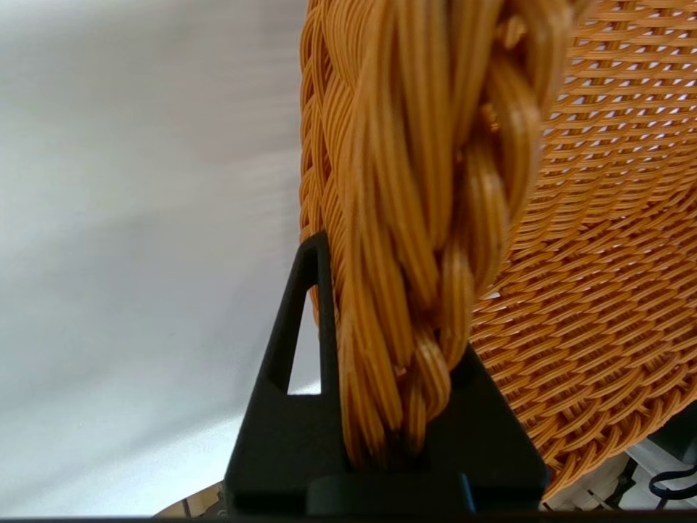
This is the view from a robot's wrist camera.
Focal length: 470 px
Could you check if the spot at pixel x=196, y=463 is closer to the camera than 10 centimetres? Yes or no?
No

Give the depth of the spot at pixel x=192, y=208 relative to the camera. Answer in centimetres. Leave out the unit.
14.7

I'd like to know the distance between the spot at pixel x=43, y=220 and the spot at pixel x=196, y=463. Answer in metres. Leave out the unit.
0.124

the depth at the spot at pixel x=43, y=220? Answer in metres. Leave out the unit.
0.124

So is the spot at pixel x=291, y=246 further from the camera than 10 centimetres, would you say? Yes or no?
Yes

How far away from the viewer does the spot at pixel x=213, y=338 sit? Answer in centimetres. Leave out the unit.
17.3

